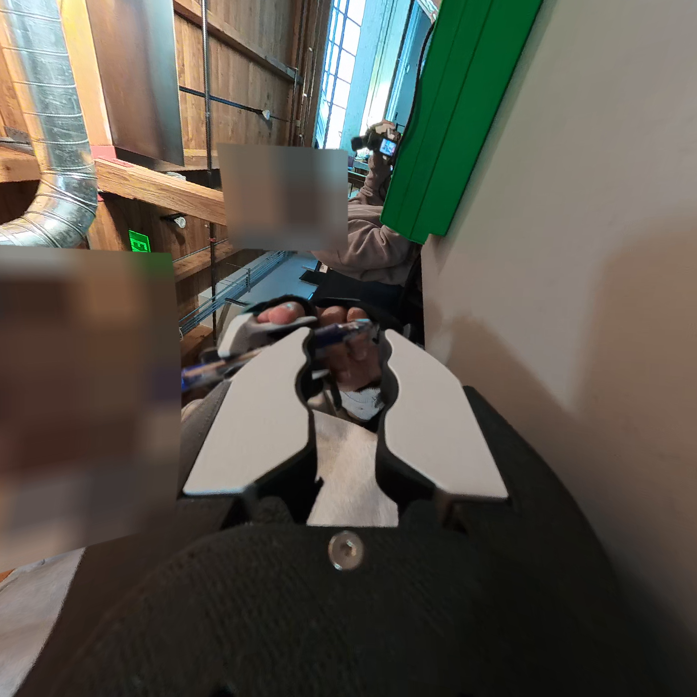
Depth comparison of the green board near 452,113 and the table near 565,264: the farther is the green board.
In the real scene, the green board near 452,113 and the pen near 335,334 are separated by 38.3 centimetres, point to point.
The depth of the pen near 335,334 is 15.2 centimetres.
Subtracting the depth of the spot at 530,284 from that of the spot at 224,9 gives 320.5 centimetres.
The spot at 299,7 sits 462.9 centimetres from the camera.
